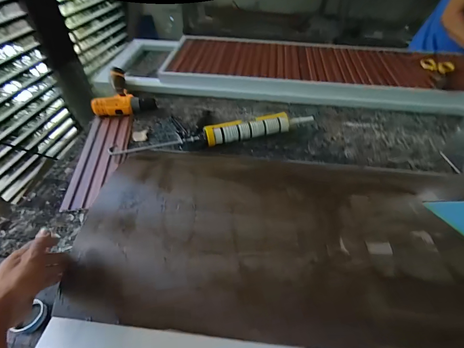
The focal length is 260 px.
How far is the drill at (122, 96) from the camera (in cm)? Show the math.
Opposite edges: (90, 102), (156, 102)
Physical size ≈ 21.8 cm
Size in the image = 156 - 90 = 66 px
Depth = focal length · physical size / size in the image = 260 · 21.8 / 66 = 85.9 cm
